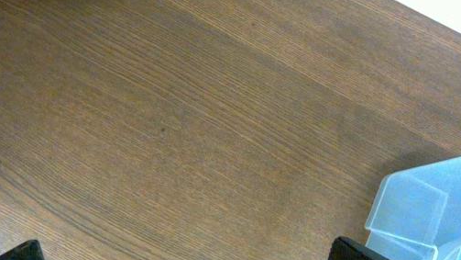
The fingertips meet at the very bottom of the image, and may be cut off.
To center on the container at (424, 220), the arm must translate right.
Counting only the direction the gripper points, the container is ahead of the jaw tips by 7.3 inches.
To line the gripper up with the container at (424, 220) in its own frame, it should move 10.1 inches right and 5.5 inches down.
